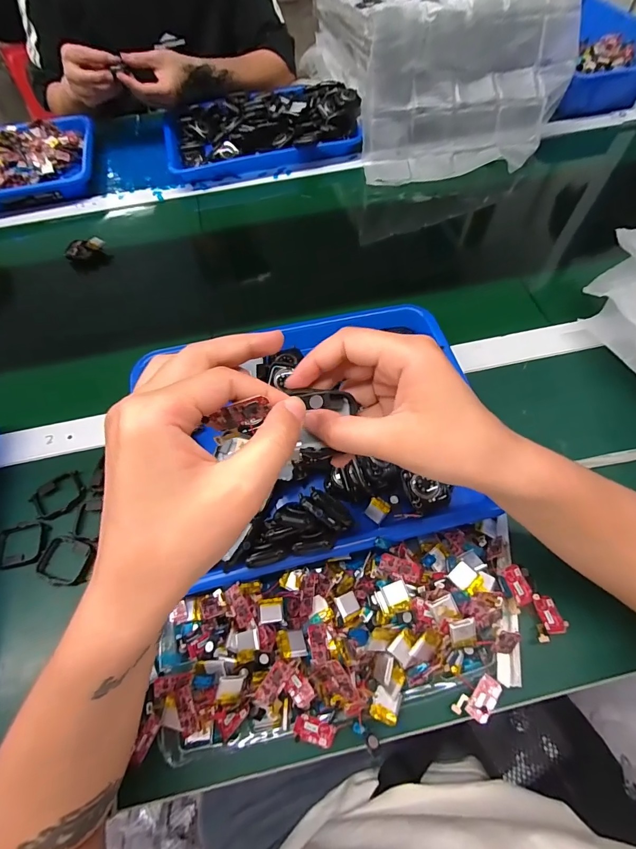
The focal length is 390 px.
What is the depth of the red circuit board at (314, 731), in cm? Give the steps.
Opposite edges: (294, 723), (335, 737)
Actual span ~ 3.1 cm
Span in pixels = sqrt((335 - 294)**2 + (737 - 723)**2) = 43 px
Depth = focal length * actual span / span in pixels = 390 * 3.1 / 43 = 28.1 cm
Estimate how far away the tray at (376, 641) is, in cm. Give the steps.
Opposite edges: (139, 734), (568, 624)
Actual span ~ 33.4 cm
Span in pixels = sqrt((568 - 139)**2 + (734 - 624)**2) = 443 px
Depth = focal length * actual span / span in pixels = 390 * 33.4 / 443 = 29.4 cm
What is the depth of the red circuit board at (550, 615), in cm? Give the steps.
Opposite edges: (537, 593), (559, 635)
Actual span ~ 3.7 cm
Span in pixels = sqrt((559 - 537)**2 + (635 - 593)**2) = 47 px
Depth = focal length * actual span / span in pixels = 390 * 3.7 / 47 = 30.7 cm
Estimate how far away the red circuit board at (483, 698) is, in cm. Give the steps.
Opposite edges: (496, 679), (472, 719)
Actual span ~ 3.3 cm
Span in pixels = sqrt((496 - 472)**2 + (719 - 679)**2) = 47 px
Depth = focal length * actual span / span in pixels = 390 * 3.3 / 47 = 27.4 cm
